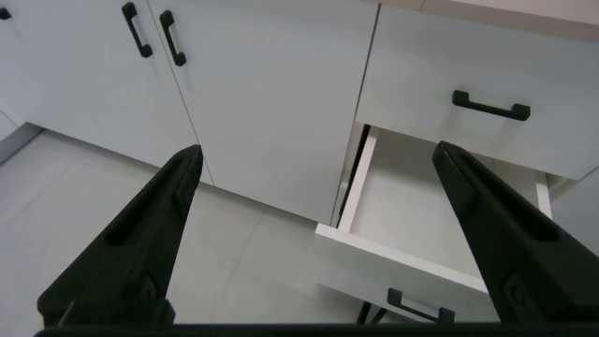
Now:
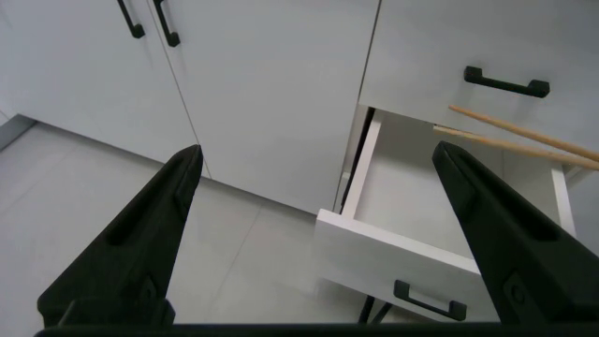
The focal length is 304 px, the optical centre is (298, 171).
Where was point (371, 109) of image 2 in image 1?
[366, 126]
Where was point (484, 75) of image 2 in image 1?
[470, 99]
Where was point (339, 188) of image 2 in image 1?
[337, 197]
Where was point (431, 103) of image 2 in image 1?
[423, 122]
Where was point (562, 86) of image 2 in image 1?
[543, 109]
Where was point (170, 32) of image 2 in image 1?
[177, 52]
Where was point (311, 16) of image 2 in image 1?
[310, 42]
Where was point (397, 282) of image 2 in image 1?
[390, 290]
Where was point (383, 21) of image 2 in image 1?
[377, 49]
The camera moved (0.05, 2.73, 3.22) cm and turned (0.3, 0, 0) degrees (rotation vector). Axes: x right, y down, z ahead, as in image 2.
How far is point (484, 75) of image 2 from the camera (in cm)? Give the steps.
Match in image 1: (470, 99)
Lens distortion: small
Corrected for the turn = (470, 99) rotated by (-0.3, 0, 0) degrees = (470, 101)
Parallax in y = 101 - 75 = 26 px
Pixels from centre = 101 - 171 = -70 px
Depth = (focal length * move down - pixels from centre * move ahead) / parallax = (304 * 2.73 - (-70) * 3.22) / 26 = (829.92 - (-225.4)) / 26 = 1055.32 / 26 = 40.6 cm
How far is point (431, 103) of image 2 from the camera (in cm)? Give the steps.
Match in image 1: (423, 122)
Lens distortion: small
Corrected for the turn = (423, 122) rotated by (-0.3, 0, 0) degrees = (423, 124)
Parallax in y = 124 - 103 = 21 px
Pixels from centre = 124 - 171 = -47 px
Depth = (focal length * move down - pixels from centre * move ahead) / parallax = (304 * 2.73 - (-47) * 3.22) / 21 = (829.92 - (-151.34)) / 21 = 981.26 / 21 = 46.7 cm
